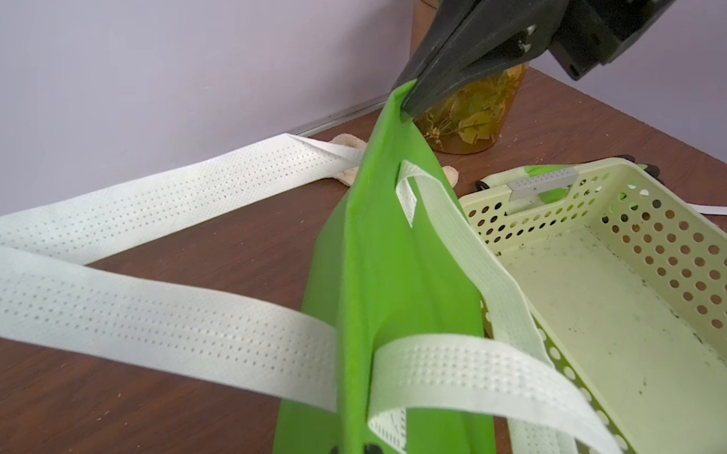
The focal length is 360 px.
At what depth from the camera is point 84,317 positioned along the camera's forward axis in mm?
102

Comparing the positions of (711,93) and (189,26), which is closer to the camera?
(189,26)

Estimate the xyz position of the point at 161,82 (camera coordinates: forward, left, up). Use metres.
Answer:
(0.420, 0.237, 0.157)

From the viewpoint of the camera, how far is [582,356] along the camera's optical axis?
33.4 centimetres

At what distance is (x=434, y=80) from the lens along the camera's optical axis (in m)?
0.183

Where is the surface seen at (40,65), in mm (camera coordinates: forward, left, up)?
(345, 315, 148)

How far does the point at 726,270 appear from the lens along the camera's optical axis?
0.331m

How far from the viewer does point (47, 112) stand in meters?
0.367

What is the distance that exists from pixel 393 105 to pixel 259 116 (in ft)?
1.284

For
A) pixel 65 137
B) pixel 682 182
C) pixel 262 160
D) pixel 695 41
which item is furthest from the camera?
pixel 695 41

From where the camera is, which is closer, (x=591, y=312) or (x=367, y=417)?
(x=367, y=417)

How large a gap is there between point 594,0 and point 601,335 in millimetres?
289

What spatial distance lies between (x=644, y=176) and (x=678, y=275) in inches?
3.70

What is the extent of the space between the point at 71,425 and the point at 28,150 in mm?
275

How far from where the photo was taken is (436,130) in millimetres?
516

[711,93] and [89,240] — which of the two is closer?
[89,240]

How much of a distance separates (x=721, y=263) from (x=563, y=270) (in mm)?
120

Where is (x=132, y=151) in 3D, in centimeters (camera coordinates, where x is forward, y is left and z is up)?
(44.0, 28.7, 8.6)

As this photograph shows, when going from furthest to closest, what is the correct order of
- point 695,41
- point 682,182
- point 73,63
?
point 695,41 → point 682,182 → point 73,63

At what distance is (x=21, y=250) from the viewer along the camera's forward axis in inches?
4.73

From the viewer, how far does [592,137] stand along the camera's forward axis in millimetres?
571

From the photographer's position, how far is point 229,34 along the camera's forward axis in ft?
1.429

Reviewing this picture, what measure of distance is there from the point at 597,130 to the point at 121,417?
690 millimetres
